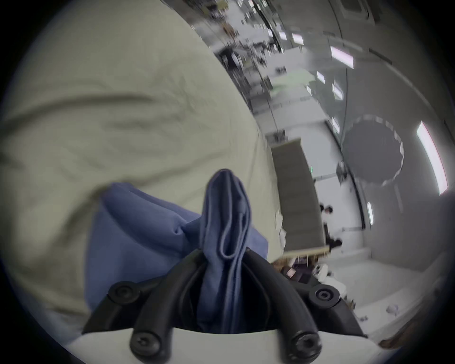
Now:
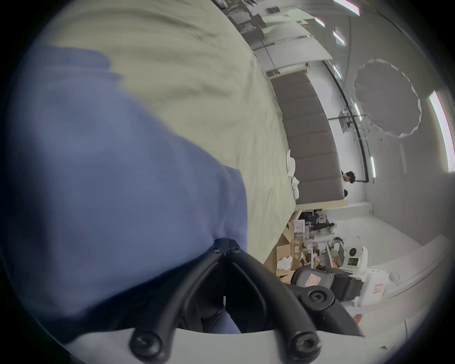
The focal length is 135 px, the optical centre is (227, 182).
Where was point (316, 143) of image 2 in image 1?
[303, 202]
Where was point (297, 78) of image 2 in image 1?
[291, 148]
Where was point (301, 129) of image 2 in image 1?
[291, 191]
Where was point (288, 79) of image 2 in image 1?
[284, 149]
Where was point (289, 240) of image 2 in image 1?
hidden
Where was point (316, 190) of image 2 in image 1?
[301, 240]
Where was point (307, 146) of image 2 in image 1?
[295, 205]
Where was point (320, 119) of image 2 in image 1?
[307, 182]
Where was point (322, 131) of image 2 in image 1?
[308, 192]
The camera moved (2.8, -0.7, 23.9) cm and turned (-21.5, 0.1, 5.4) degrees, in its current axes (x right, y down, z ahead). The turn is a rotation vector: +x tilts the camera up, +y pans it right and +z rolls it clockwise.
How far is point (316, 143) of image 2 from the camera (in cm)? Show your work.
Same point in image 1: (303, 202)
Lens distortion: too large to triangulate
Depth: about 77.4 cm
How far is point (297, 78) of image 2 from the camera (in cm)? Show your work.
Same point in image 1: (291, 148)
Lens distortion: too large to triangulate
Depth: about 82.1 cm
